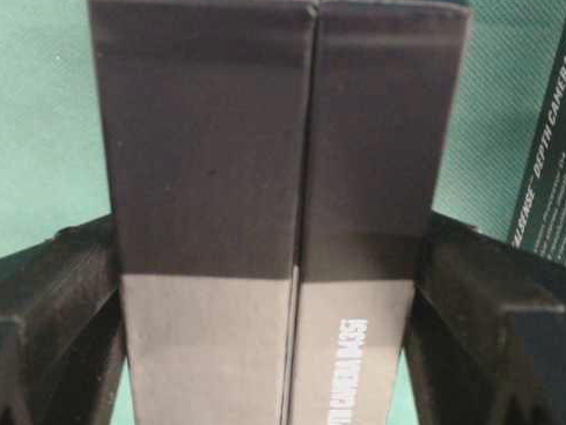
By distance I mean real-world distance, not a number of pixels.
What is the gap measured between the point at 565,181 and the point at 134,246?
0.443 feet

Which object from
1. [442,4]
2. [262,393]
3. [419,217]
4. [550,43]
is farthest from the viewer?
[550,43]

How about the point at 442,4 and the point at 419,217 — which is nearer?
the point at 442,4

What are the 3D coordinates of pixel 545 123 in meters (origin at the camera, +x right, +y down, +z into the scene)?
(0.077, -0.026, 0.221)

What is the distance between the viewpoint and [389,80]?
9.9 cm

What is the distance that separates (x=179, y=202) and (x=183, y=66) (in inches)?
0.87

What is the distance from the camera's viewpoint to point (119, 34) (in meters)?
0.093

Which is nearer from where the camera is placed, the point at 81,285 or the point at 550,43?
the point at 81,285

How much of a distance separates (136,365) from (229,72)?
5.8 cm

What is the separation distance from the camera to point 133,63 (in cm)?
9.5

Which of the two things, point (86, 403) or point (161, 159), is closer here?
point (161, 159)

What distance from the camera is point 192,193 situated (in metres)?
0.109

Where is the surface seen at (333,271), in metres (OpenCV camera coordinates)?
(0.008, 0.009, 0.119)

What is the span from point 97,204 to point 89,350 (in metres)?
0.127

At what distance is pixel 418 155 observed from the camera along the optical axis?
0.106 m

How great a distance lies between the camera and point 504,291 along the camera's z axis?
0.337ft

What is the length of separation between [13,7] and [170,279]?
13.3 cm

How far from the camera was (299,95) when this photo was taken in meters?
0.100

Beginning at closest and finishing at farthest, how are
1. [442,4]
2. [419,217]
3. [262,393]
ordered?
1. [442,4]
2. [419,217]
3. [262,393]

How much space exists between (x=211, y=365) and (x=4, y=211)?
0.153m

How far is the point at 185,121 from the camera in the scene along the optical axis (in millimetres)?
101

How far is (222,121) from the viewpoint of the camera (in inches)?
3.99

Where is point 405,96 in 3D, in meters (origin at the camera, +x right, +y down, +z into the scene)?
(0.016, -0.015, 0.100)
